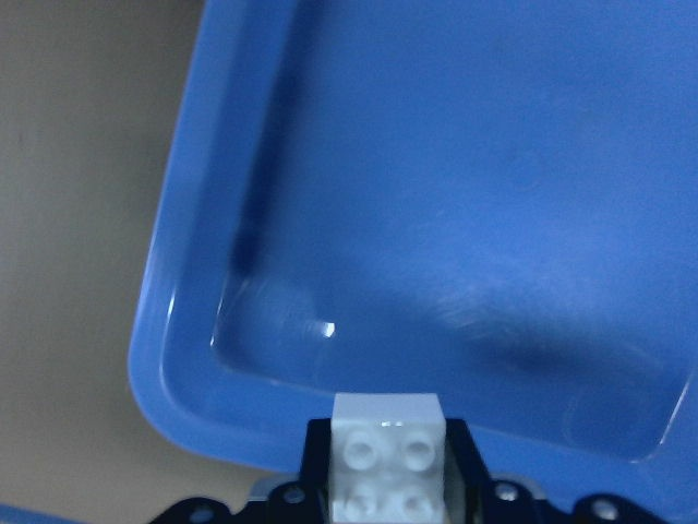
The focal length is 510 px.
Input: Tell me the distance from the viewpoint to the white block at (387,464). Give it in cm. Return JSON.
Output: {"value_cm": 13.0}
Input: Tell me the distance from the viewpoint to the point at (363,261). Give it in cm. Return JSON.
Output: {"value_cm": 22.4}
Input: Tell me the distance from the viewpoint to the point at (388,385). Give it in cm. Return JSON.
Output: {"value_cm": 23.7}
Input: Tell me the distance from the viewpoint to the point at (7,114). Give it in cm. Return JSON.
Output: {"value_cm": 20.8}
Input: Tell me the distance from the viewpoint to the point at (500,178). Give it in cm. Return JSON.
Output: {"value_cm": 21.8}
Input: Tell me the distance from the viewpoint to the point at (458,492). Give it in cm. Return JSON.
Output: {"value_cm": 11.4}
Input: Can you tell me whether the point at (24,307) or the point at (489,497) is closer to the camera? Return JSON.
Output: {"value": "point at (489,497)"}
